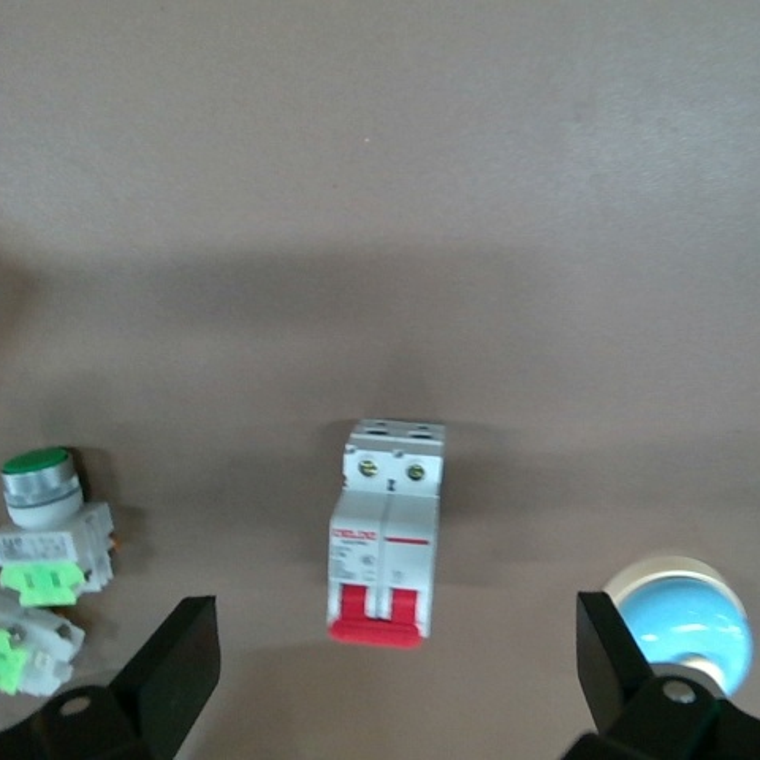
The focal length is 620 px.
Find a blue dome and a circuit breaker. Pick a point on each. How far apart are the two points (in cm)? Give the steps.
Blue dome: pixel (689, 619), depth ~ 25.3 cm
Circuit breaker: pixel (388, 531), depth ~ 21.0 cm
Difference across the image ~ 13.0 cm
Depth difference = 25.3 - 21.0 = 4.3 cm
Distance = sqrt(difference across the image**2 + depth difference**2) = sqrt(13.0**2 + 4.3**2) = 13.7 cm
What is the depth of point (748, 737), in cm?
10.0
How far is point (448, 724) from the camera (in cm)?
30.7
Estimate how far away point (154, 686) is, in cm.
11.6
